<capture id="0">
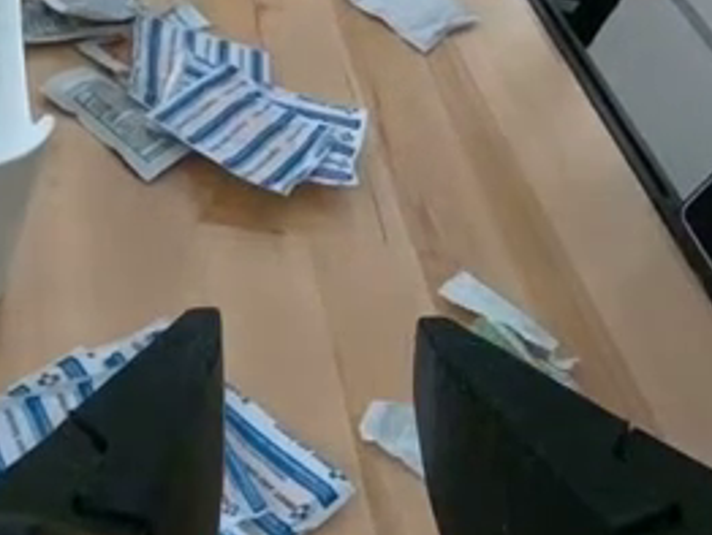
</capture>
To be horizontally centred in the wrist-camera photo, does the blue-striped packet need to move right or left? right
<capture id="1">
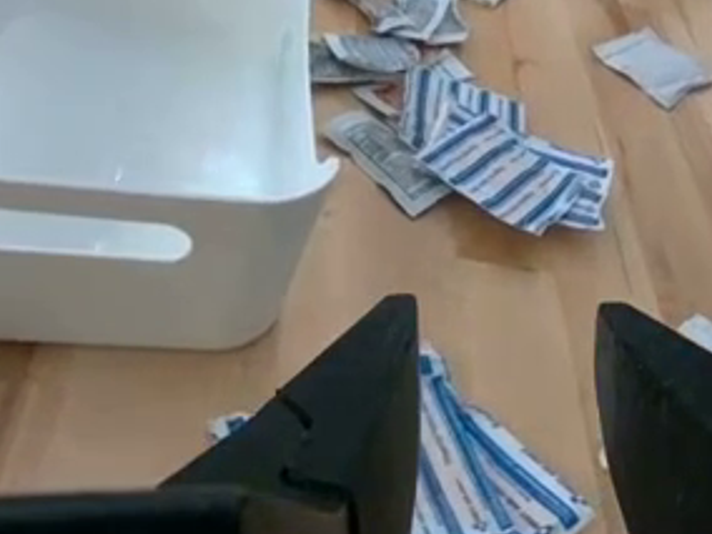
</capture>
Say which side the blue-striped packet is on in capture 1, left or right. right
